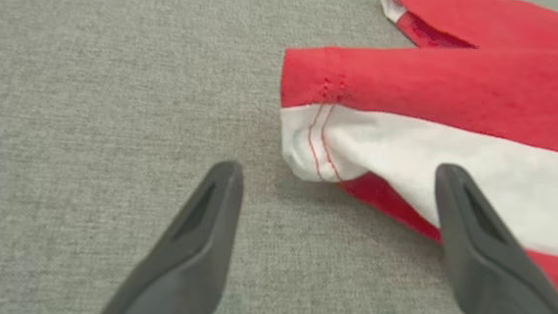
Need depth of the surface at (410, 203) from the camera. 14.3 cm
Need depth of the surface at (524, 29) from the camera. 23.1 cm
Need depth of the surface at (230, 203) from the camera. 9.6 cm
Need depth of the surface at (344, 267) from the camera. 15.1 cm
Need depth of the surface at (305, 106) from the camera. 14.4 cm
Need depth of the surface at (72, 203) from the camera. 15.2 cm
